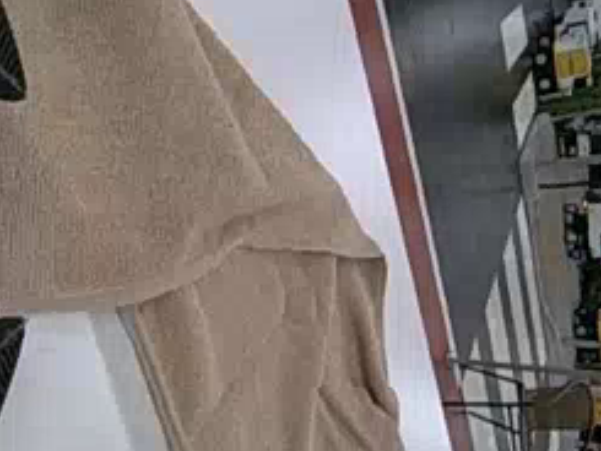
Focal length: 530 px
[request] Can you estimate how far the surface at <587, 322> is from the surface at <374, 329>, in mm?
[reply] roughly 9575 millimeters
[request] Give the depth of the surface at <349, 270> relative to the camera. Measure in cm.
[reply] roughly 48.7 centimeters
